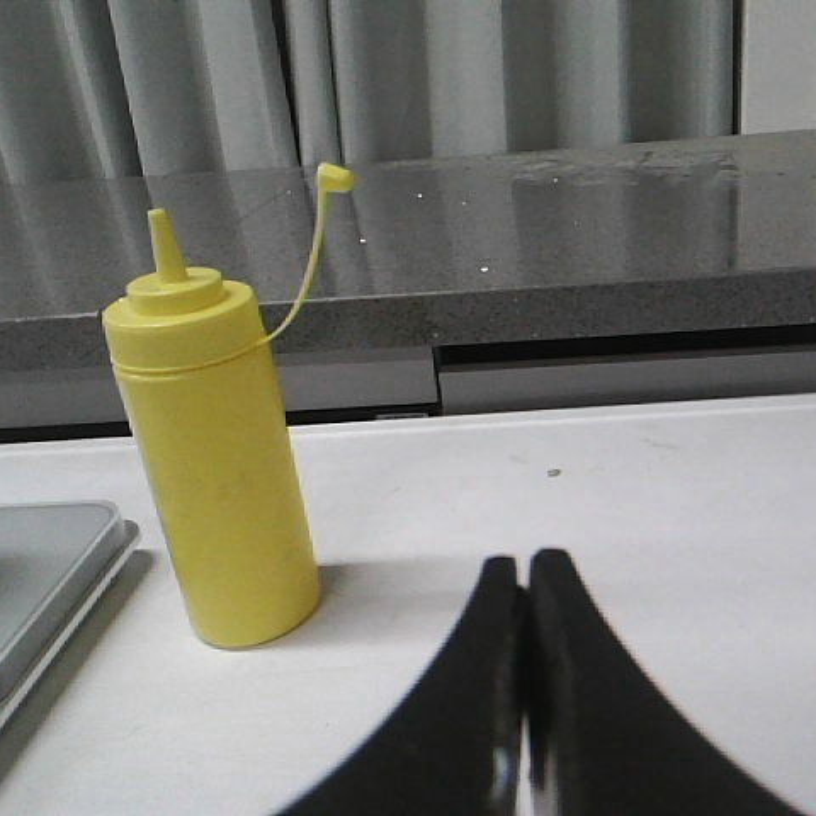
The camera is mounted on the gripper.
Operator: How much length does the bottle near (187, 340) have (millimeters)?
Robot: ~200 mm
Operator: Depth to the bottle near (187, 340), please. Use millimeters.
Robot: ~335 mm
